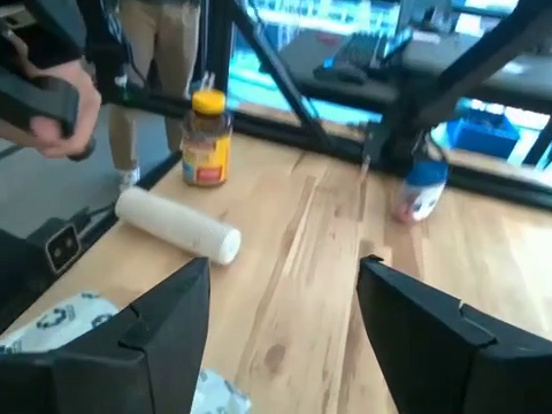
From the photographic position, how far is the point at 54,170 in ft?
6.380

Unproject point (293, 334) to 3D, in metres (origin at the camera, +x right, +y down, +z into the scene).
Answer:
(0.018, 0.132, 0.389)

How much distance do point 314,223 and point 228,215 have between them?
12.6 centimetres

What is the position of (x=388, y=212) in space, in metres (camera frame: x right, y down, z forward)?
(0.176, 0.008, 0.599)

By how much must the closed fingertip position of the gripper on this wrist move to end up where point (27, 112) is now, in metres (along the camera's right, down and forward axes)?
(-0.144, -0.072, 0.089)

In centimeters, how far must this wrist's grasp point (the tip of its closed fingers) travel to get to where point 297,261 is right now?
37.2

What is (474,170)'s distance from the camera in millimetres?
732

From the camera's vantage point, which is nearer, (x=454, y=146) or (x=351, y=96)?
(x=351, y=96)

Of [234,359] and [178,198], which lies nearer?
[234,359]

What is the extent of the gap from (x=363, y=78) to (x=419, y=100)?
11.83 inches

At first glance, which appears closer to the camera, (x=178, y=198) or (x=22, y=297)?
(x=22, y=297)

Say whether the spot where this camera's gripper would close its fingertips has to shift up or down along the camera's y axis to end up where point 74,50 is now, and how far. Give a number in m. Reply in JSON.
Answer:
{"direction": "up", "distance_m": 0.111}

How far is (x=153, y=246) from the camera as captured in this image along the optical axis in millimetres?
457

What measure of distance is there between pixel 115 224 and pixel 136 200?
50 mm

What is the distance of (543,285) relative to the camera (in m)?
0.513

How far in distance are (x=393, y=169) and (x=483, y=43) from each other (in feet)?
0.830

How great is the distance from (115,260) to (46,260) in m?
0.077

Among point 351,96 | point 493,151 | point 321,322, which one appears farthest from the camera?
point 493,151

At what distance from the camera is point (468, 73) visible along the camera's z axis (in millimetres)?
526

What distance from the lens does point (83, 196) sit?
1804mm

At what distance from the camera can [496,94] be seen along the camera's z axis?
0.838m

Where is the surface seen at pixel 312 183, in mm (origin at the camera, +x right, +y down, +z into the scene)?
(60, -40, 635)

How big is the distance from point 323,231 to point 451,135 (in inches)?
109.17

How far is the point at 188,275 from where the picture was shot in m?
0.090

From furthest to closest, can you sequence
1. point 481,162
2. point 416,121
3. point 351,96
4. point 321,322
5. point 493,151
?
1. point 493,151
2. point 351,96
3. point 481,162
4. point 416,121
5. point 321,322

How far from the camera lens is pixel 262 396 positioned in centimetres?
32.9

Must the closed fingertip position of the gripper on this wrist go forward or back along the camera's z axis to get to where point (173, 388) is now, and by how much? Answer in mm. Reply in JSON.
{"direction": "back", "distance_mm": 38}
